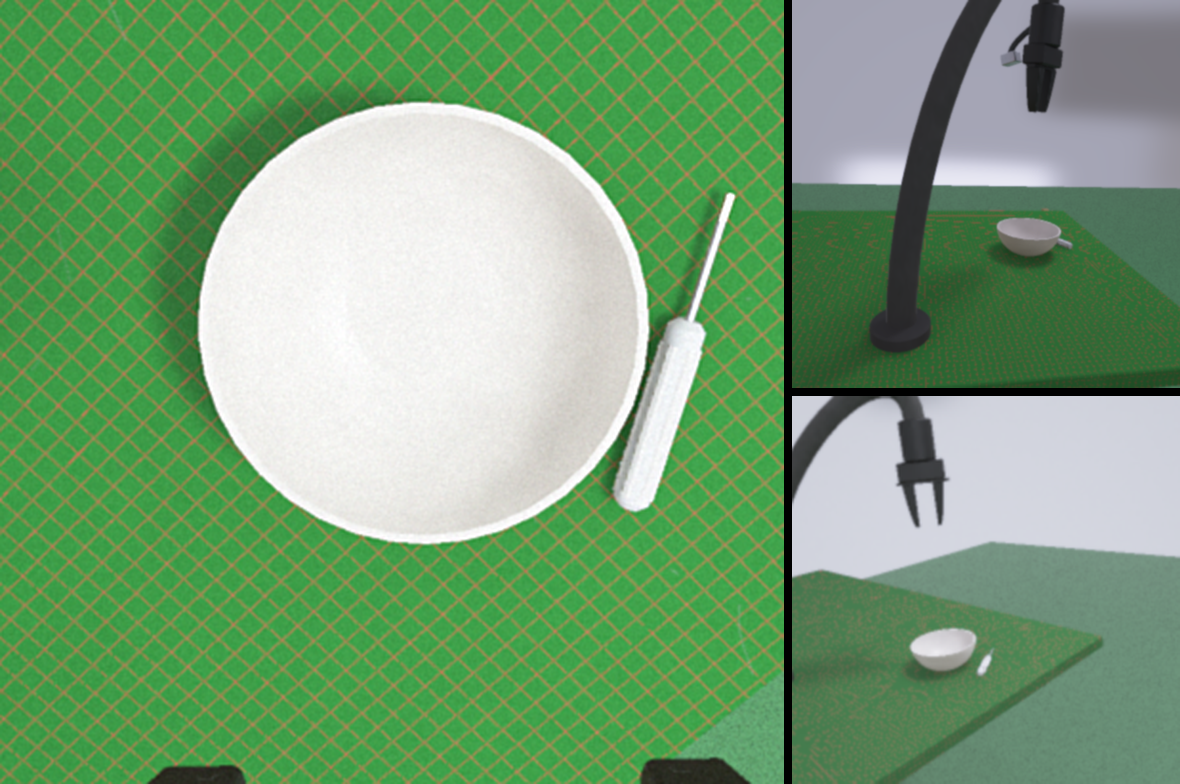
What's the z-distance of the screwdriver located at (x=666, y=391) from the camera?
16.5 inches
What's the z-distance of pixel (x=538, y=494) from the camera?
15.4 inches
What's the z-distance of pixel (x=573, y=520) from the camera?
17.7 inches
What's the z-distance of the bowl located at (x=424, y=323) from the camera?
16.8 inches
